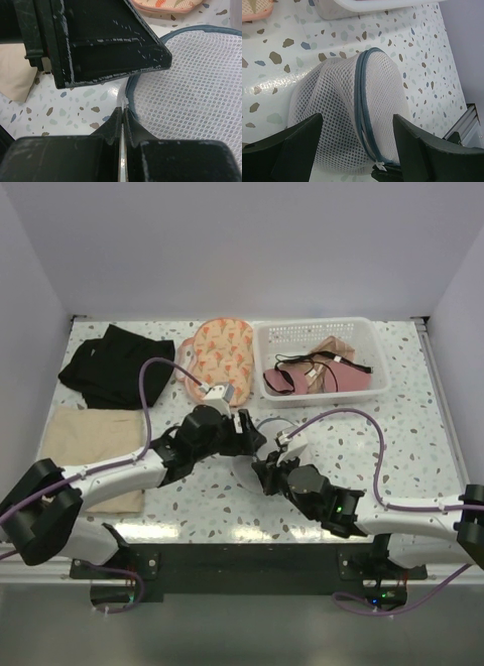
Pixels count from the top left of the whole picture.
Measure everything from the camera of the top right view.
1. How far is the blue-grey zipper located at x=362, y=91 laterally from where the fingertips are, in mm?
Maybe 5 mm right.
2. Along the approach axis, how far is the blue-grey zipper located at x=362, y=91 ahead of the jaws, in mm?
19 mm from the fingertips.
